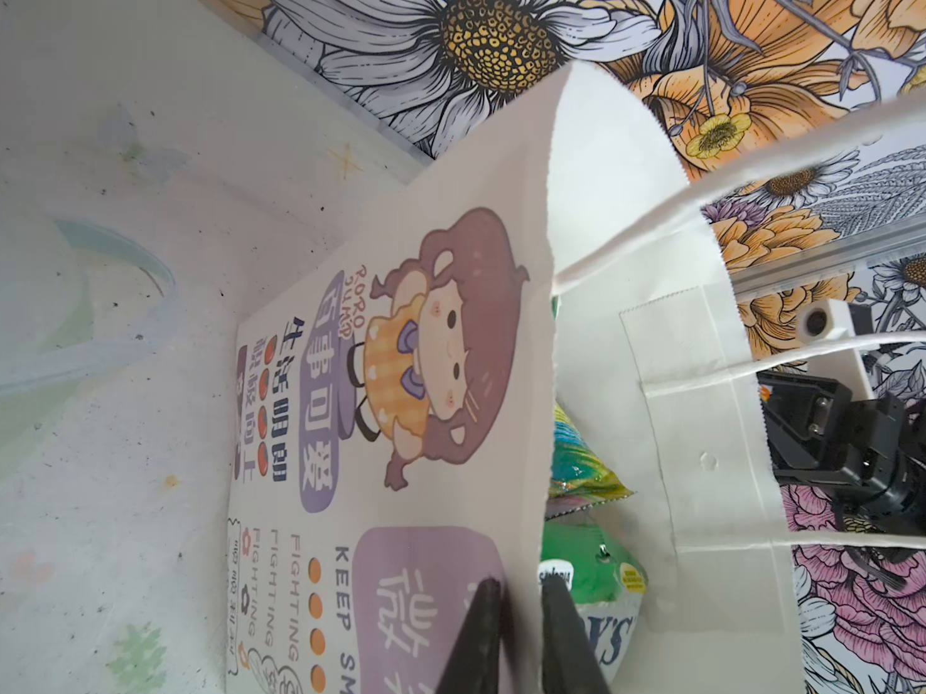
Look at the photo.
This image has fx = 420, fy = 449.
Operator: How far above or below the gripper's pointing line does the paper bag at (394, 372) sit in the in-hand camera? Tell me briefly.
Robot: Roughly 0.027 metres up.
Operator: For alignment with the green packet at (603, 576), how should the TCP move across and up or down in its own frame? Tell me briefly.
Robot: Shift 0.035 metres to the right and 0.066 metres down.
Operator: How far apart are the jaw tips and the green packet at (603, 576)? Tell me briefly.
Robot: Distance is 0.096 metres.
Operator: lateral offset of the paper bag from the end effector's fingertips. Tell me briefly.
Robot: Approximately 0.038 metres to the left.
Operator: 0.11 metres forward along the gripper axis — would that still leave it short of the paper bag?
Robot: No.
